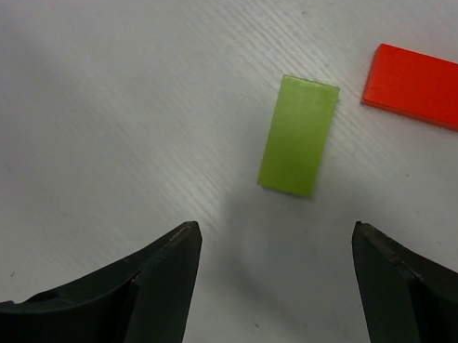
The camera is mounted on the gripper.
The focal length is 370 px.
From this vantage point, how far off is the lime green block at column 306, row 104? Give it in inches.
=> Approximately 6.2 inches.
Give an estimate of the distance between the red block at column 433, row 90 and the lime green block at column 306, row 104. Give it in inches.
=> Approximately 2.1 inches.
From end to end, how long is the lime green block at column 306, row 104? Give it in inches.
=> Approximately 1.9 inches.
